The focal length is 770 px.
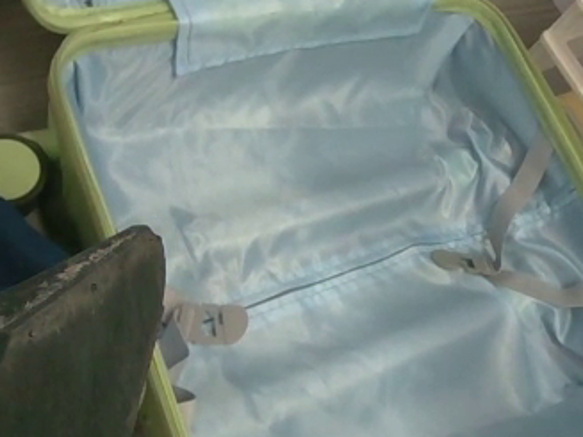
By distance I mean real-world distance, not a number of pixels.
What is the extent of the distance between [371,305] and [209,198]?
0.164m

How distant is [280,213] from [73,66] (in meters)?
0.203

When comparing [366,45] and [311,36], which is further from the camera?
[366,45]

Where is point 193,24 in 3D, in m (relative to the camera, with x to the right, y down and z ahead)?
(-0.073, -0.148, 0.591)

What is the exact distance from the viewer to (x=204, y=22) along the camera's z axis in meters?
0.594

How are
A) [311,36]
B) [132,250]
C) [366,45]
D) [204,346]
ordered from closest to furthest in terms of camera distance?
1. [132,250]
2. [204,346]
3. [311,36]
4. [366,45]

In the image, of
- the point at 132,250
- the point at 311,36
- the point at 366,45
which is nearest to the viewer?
the point at 132,250

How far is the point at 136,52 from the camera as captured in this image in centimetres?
59.3

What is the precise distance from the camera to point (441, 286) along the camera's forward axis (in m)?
0.685

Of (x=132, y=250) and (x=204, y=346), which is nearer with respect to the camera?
(x=132, y=250)

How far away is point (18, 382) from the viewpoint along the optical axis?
0.325 feet

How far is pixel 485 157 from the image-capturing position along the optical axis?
0.732m

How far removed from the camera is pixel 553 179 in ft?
2.277

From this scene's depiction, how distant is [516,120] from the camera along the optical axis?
0.715 meters

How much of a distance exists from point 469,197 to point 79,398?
64.5 centimetres

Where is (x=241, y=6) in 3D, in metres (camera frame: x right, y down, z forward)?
(-0.038, -0.167, 0.607)

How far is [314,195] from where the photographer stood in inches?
27.05

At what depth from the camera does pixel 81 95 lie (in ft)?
1.974

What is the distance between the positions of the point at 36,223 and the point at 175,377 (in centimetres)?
15.6

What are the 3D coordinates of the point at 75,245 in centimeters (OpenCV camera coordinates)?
(-15.8, 1.8, 61.1)

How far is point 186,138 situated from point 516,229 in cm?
31.2

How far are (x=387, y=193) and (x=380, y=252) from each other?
0.056 m

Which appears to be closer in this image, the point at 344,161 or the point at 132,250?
the point at 132,250
